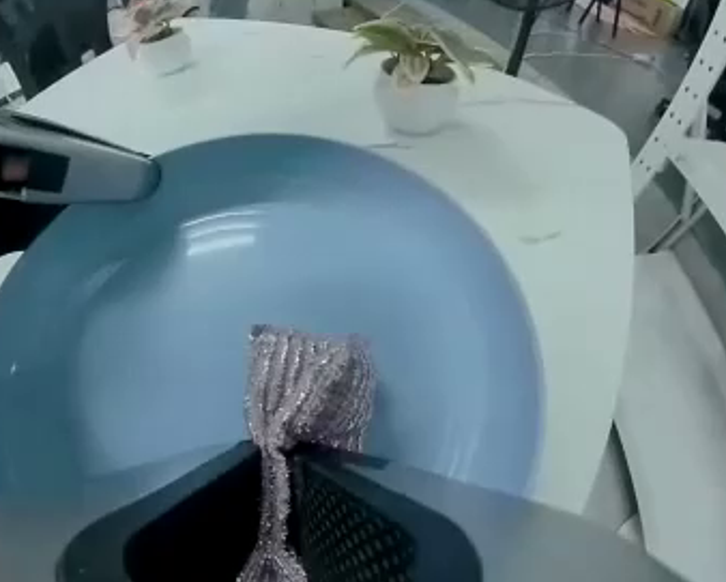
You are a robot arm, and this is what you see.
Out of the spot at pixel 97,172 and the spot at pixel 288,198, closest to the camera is the spot at pixel 97,172.
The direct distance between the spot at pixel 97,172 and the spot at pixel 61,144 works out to two centimetres.
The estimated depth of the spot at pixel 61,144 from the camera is ten centimetres.
